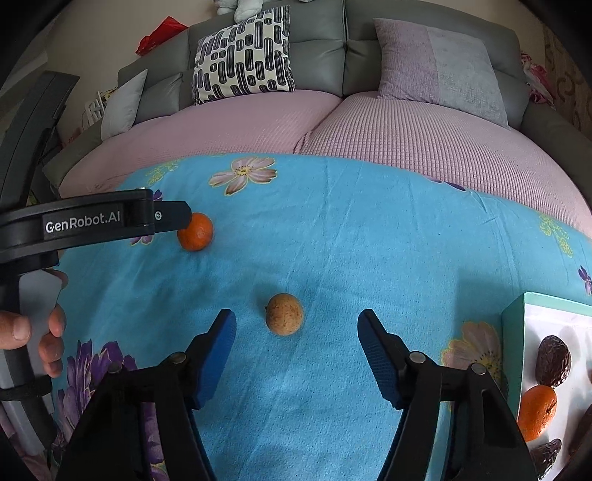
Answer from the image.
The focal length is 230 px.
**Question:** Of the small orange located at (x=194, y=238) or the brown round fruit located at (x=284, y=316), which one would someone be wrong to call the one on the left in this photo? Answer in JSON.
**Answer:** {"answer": "the brown round fruit"}

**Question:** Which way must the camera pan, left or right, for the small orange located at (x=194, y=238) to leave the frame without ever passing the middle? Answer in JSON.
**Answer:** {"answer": "right"}

